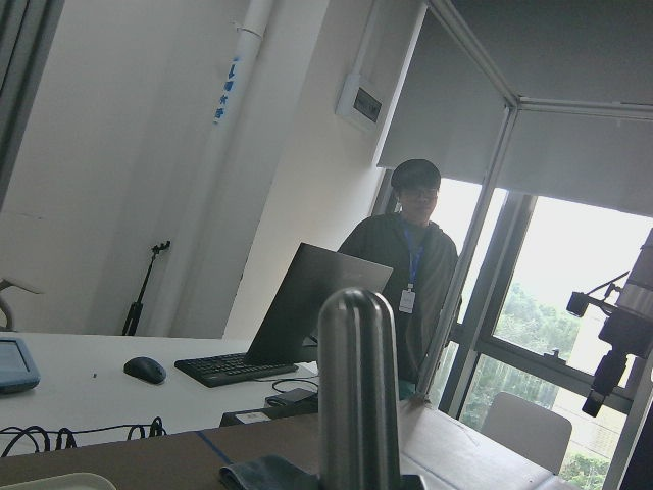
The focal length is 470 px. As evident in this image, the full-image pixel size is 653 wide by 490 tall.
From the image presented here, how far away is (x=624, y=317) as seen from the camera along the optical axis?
77.9cm

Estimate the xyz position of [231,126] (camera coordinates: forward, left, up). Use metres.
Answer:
(2.700, 0.545, 0.693)

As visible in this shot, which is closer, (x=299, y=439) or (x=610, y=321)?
(x=610, y=321)

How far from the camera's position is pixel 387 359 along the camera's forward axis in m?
0.127

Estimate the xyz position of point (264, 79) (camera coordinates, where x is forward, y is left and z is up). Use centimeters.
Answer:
(264.2, 34.6, 93.9)

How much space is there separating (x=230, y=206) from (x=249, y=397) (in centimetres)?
151.1

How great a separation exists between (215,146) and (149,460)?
87.58 inches

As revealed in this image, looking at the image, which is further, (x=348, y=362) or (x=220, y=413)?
(x=220, y=413)

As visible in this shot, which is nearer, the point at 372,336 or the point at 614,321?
the point at 372,336

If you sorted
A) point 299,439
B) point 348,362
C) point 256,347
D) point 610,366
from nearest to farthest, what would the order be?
point 348,362 < point 610,366 < point 299,439 < point 256,347

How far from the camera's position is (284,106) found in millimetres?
2526

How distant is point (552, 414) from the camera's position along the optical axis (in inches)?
87.28

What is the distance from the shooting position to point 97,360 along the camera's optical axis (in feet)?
3.954

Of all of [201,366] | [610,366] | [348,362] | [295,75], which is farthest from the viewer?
[295,75]

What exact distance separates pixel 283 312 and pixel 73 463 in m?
0.575

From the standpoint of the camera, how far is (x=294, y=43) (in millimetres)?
2557

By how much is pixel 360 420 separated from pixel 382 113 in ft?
10.354

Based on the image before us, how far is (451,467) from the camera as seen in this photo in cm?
101.0

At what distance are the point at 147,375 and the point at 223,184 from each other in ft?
5.421

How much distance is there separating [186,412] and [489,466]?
703 mm

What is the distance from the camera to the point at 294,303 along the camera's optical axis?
3.772 ft

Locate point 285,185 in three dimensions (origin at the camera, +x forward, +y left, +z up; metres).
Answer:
(2.585, 0.228, 0.341)

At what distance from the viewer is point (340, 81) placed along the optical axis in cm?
272.9
